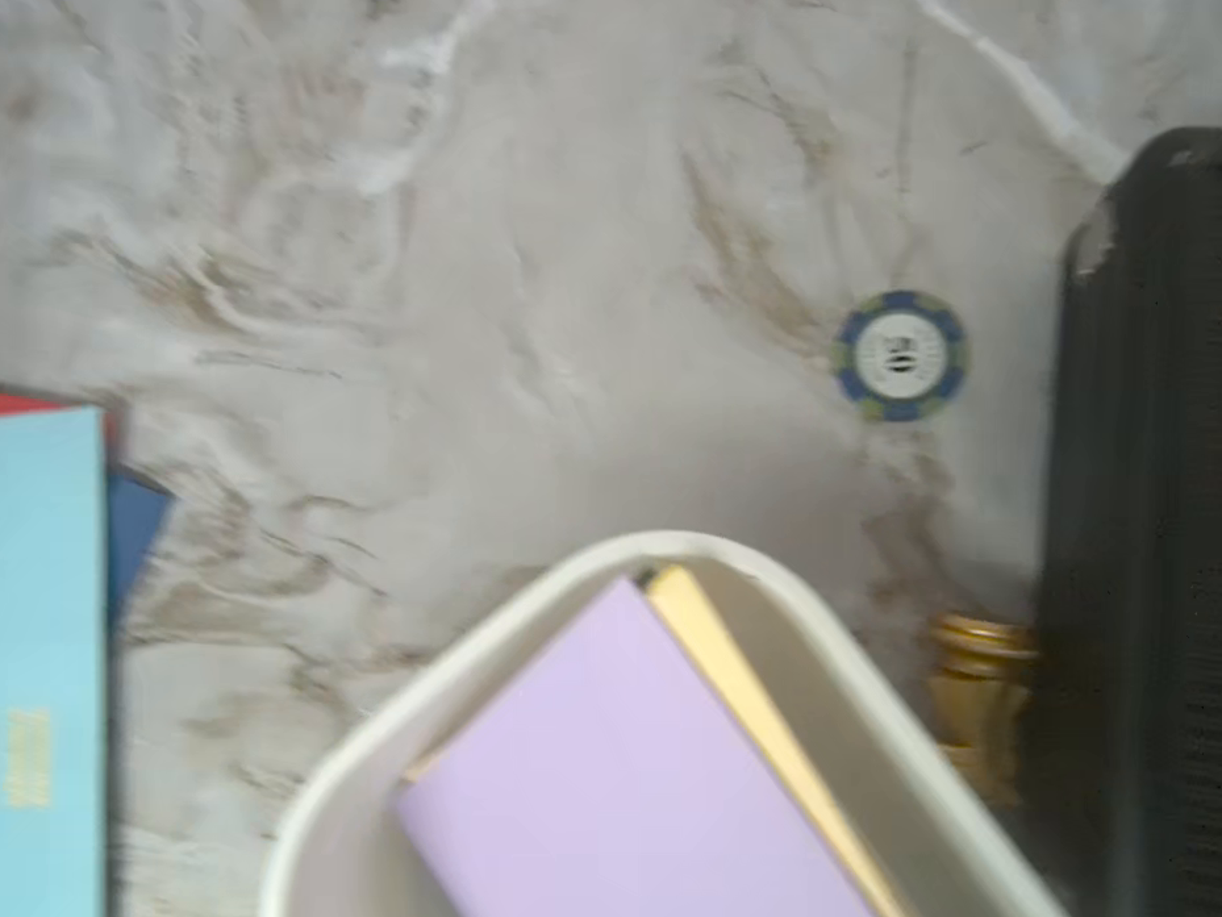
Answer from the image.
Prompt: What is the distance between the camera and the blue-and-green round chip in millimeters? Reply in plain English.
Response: 282 millimetres or so.

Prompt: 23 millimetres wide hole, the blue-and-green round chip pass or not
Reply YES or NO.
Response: NO

